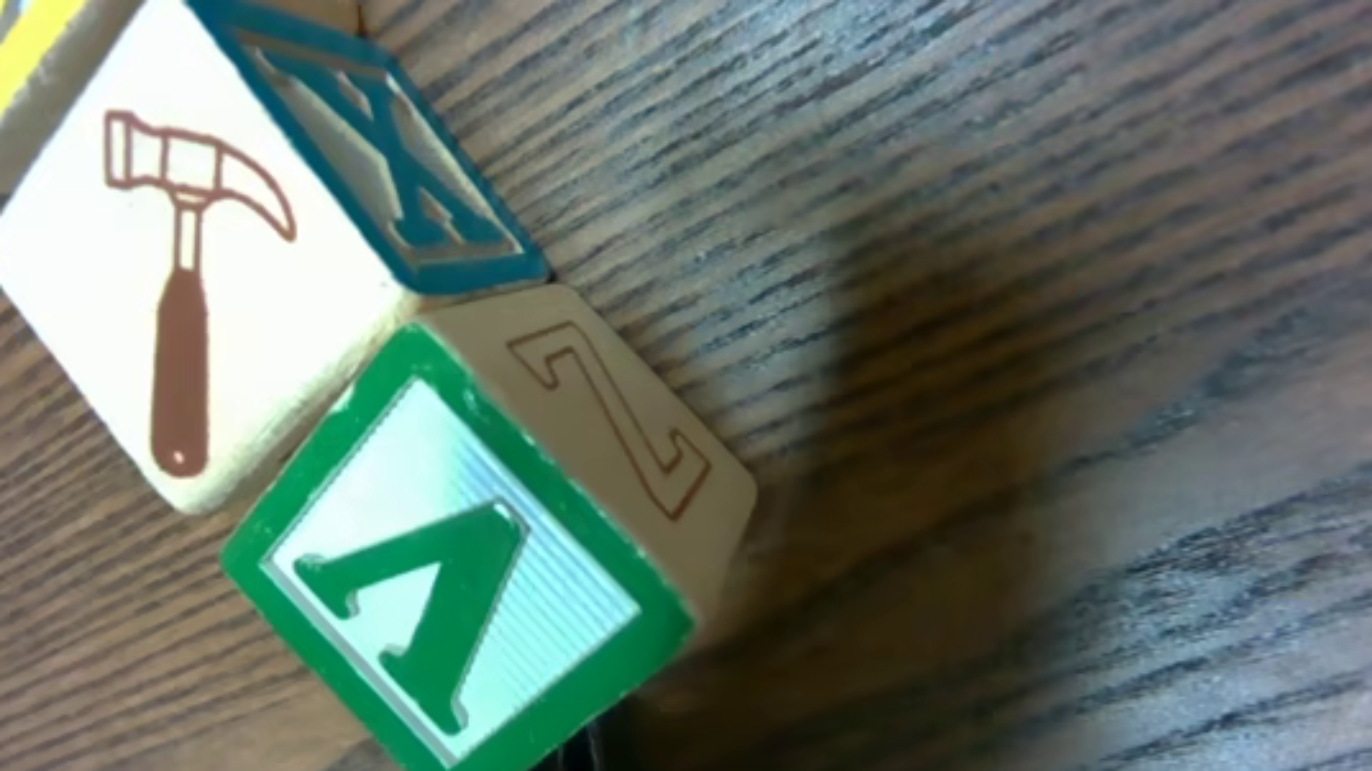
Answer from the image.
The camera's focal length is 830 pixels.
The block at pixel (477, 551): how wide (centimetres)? 4.1 centimetres.
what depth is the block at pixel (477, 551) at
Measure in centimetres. 6.2 centimetres.
